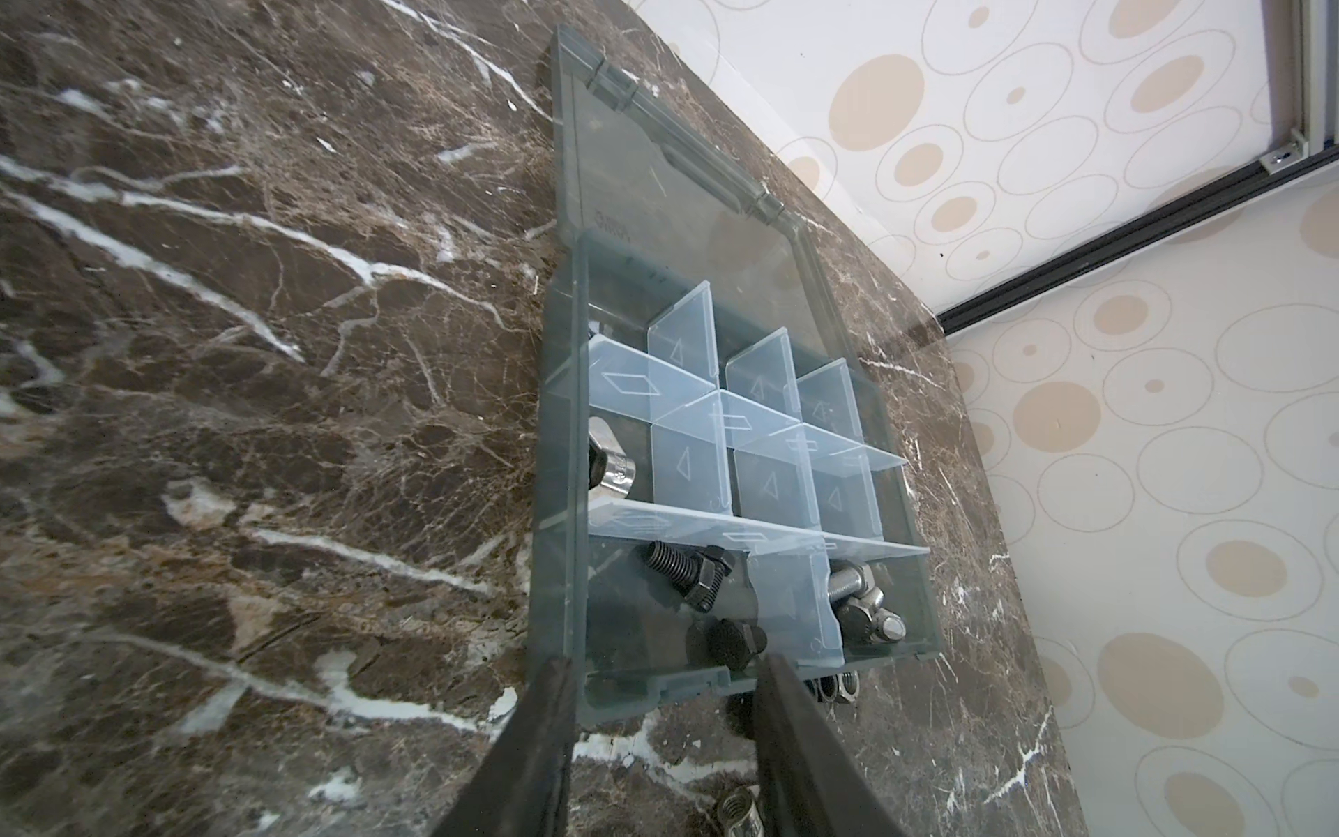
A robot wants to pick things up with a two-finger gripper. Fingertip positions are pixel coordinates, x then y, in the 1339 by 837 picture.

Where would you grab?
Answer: [[637, 642], [642, 732]]

